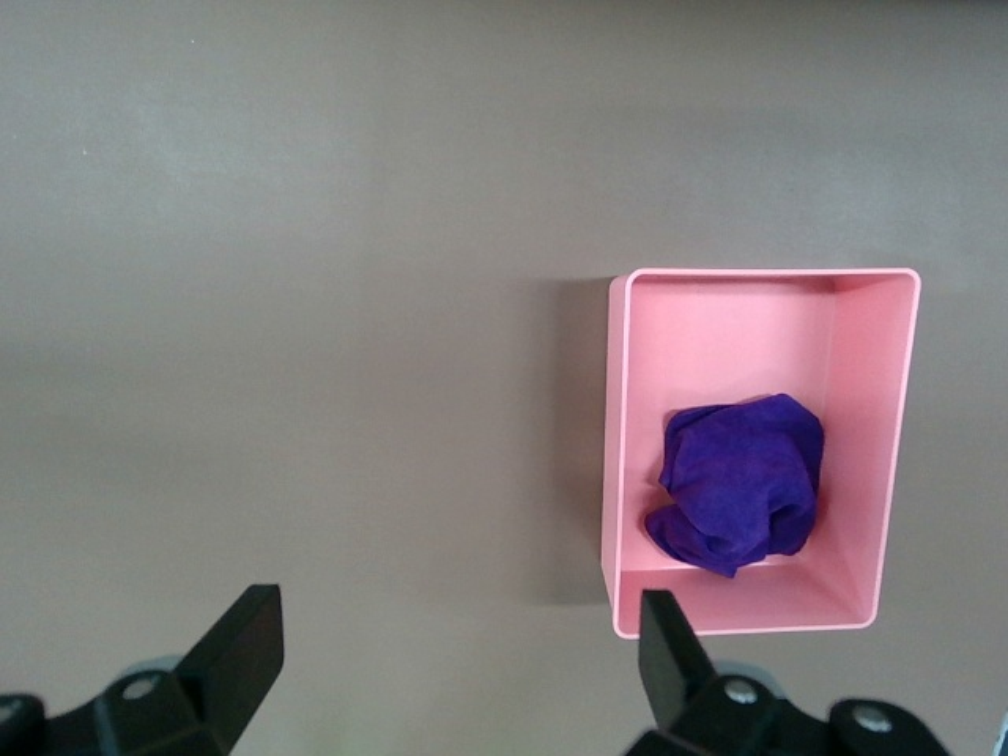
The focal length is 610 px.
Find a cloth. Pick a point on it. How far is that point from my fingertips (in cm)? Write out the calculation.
Where the fingertips would meet: pixel (467, 602), depth ≈ 16.4 cm
Cloth: pixel (741, 473), depth ≈ 56.7 cm
Forward = object depth - fingertip depth = 56.7 - 16.4 = 40.3 cm
Right of the fingertips ≈ 22.8 cm
Down from the fingertips ≈ 2.7 cm
Total distance = √(forward² + right² + down²) = √(40.3² + 22.8² + 2.7²) = 46.4 cm
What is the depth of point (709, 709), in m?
0.10
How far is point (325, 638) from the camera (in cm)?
63.0
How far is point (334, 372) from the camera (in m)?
0.57
